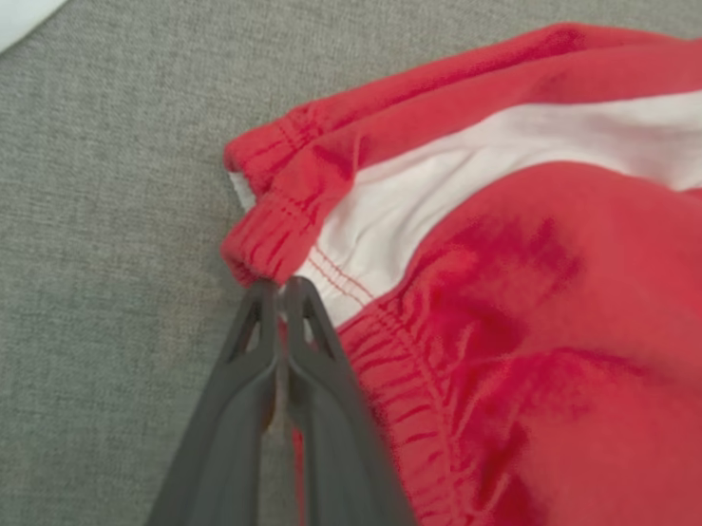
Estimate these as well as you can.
From where this photo was taken, how far away is the point at (10, 215)? Round it.
11 centimeters, roughly.

How far away does the point at (76, 149) sit from the point where this was shot? Round it.
11 centimeters, roughly.

Give me the depth of the point at (219, 38). Round it.
Roughly 13 centimeters from the viewpoint.

Give me the range from the camera to the point at (103, 269). Round it.
It's roughly 11 centimeters from the lens.

Does the point at (0, 341) lie beyond 20 centimeters of the camera? Return a boolean.
False

Calculate the distance from the point at (219, 38) to the point at (0, 341). Round it.
roughly 10 centimeters

